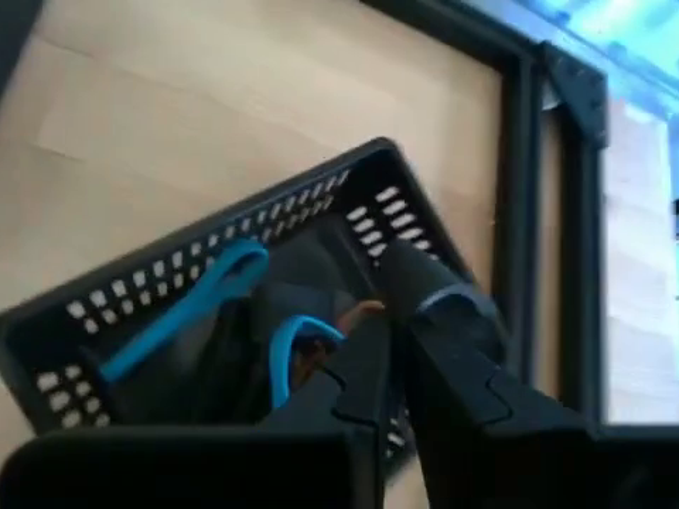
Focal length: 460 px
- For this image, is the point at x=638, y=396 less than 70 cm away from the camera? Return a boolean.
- True
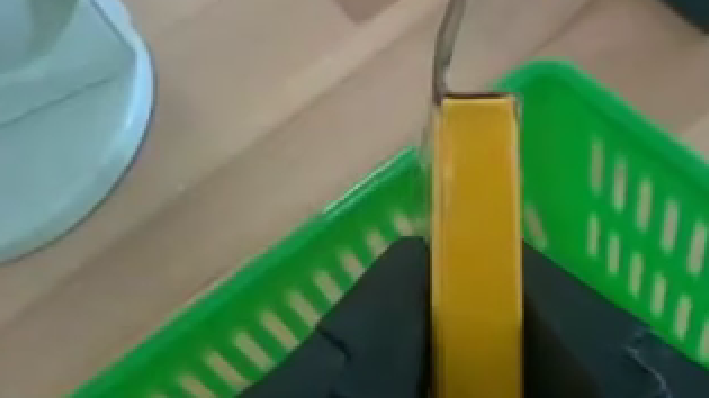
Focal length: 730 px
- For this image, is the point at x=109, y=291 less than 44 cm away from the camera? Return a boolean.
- True
